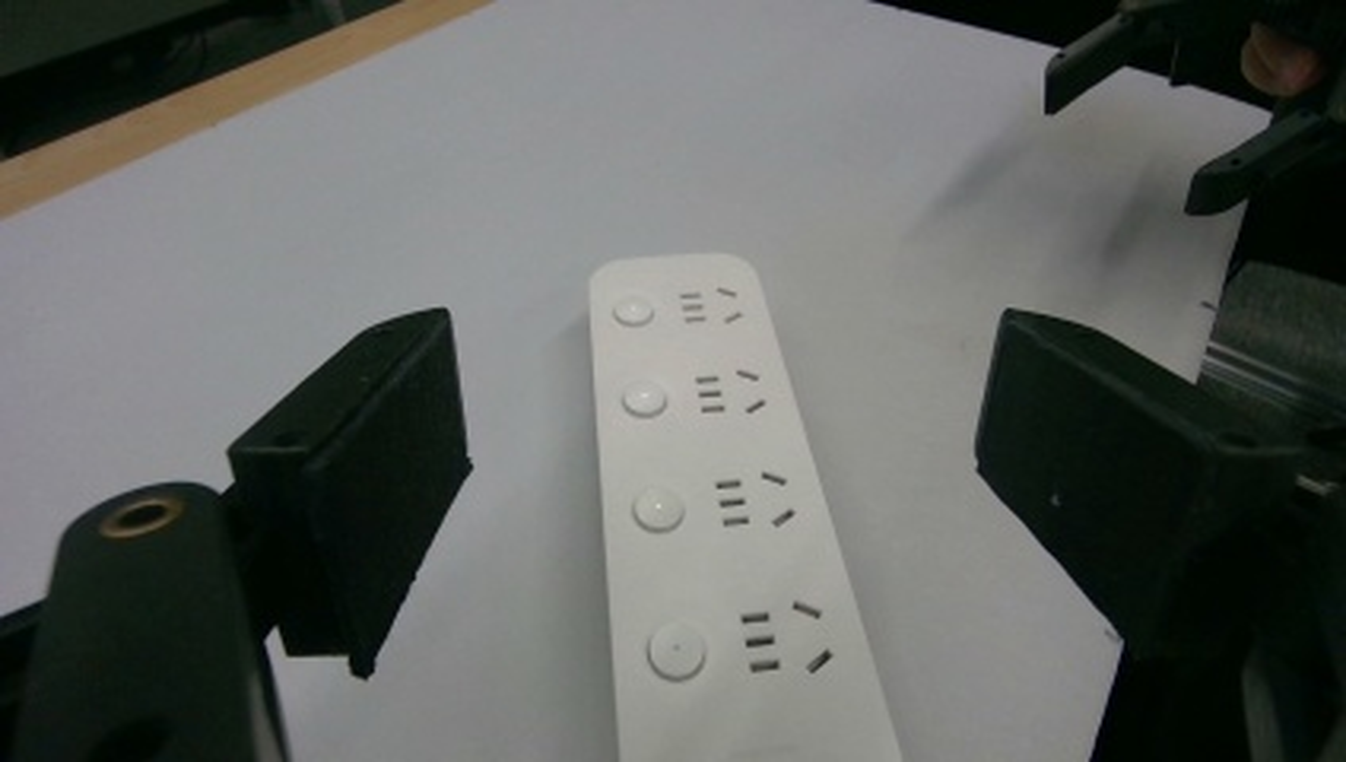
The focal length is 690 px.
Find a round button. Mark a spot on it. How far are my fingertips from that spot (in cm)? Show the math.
Where the fingertips would meet: at (734, 393), depth ≈ 11.2 cm
Round button: at (674, 642), depth ≈ 17.9 cm
Ahead = object depth - fingertip depth = 17.9 - 11.2 = 6.7 cm
Right of the fingertips ≈ -1.0 cm
Down from the fingertips ≈ 6.6 cm
Total distance = √(ahead² + right² + down²) = √(6.7² + (-1.0)² + 6.6²) = 9.5 cm
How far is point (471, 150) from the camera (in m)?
0.399
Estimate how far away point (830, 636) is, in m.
0.182
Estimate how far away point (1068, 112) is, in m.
0.433
